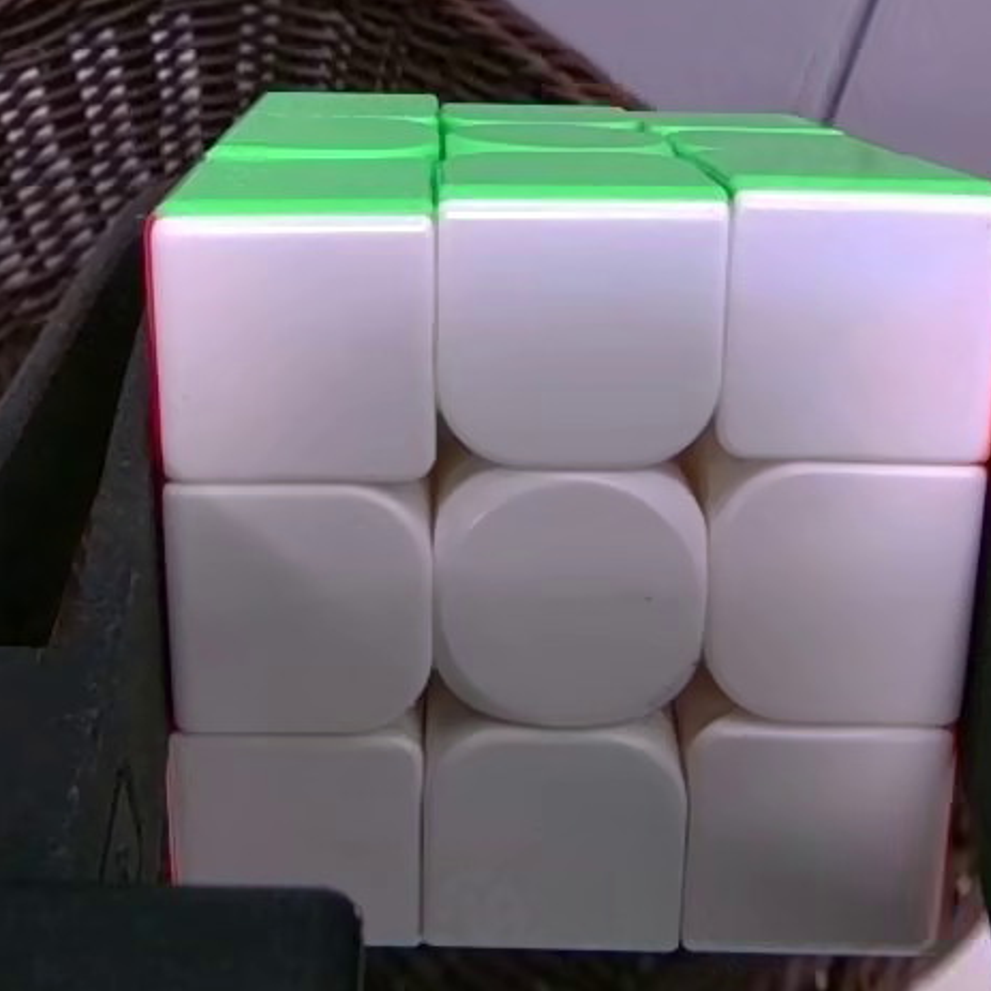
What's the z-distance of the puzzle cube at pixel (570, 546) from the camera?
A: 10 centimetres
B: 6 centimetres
A
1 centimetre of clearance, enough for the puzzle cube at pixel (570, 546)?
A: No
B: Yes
A
